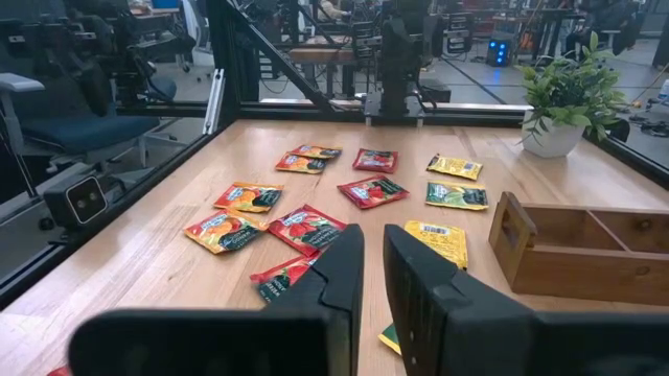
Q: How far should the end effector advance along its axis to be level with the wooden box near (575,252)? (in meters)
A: 0.144 meters
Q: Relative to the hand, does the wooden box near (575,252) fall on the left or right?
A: right
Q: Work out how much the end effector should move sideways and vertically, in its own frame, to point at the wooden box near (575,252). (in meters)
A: right 0.188 meters, then down 0.092 meters
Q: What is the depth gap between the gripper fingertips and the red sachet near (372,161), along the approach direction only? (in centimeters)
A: 42.7 centimeters
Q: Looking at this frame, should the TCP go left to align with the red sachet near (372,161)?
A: no
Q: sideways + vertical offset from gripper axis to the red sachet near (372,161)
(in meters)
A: right 0.052 meters, then down 0.098 meters
